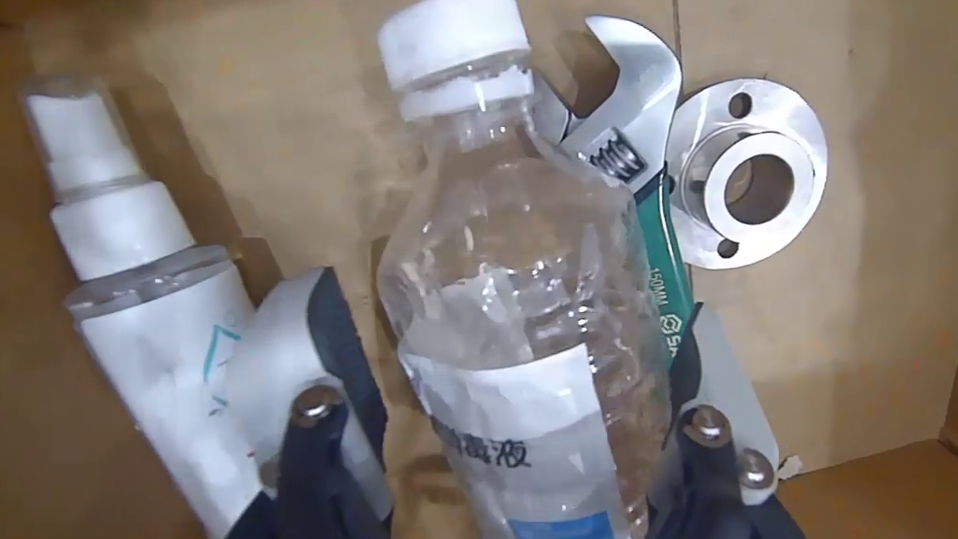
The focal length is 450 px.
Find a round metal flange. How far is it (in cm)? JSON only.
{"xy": [745, 152], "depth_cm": 12.7}
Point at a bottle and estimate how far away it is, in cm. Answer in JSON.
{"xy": [514, 268], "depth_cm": 9.1}
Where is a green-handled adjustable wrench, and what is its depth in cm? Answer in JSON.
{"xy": [621, 138], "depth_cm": 12.8}
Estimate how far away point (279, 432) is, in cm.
8.9
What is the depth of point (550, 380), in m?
0.09
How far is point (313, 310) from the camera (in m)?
0.10
